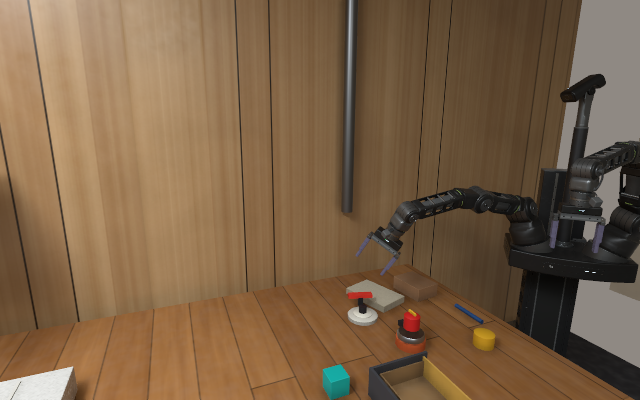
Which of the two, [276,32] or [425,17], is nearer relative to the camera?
[276,32]

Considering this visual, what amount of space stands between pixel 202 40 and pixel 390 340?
1375 mm

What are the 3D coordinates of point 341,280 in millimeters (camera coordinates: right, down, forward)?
(107, 400, 1767)

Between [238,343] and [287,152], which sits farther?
[287,152]

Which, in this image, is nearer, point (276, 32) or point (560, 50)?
point (276, 32)

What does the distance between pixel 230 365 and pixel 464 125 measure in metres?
1.733

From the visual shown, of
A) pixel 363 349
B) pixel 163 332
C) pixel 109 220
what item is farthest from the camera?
pixel 109 220

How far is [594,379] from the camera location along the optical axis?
43.27 inches

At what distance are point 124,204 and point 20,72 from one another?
56.6 cm

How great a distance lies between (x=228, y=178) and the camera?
159.2 centimetres

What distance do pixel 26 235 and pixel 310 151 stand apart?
118.6cm

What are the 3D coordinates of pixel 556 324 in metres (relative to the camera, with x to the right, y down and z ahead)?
(1.191, 0.627, 1.790)

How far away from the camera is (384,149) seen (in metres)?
1.875

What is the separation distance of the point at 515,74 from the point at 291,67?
1.404m

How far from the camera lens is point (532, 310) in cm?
182.0

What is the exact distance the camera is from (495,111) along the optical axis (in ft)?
6.953

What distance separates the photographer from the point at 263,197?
167.3cm

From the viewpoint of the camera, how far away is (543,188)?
169.6 centimetres

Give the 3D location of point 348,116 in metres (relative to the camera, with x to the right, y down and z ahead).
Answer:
(0.136, -0.399, 1.697)

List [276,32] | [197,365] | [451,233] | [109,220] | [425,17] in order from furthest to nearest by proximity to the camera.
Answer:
[451,233] > [425,17] > [276,32] > [109,220] > [197,365]

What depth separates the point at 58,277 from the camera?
1413 mm

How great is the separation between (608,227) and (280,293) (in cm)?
142.6

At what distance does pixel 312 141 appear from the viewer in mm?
1710
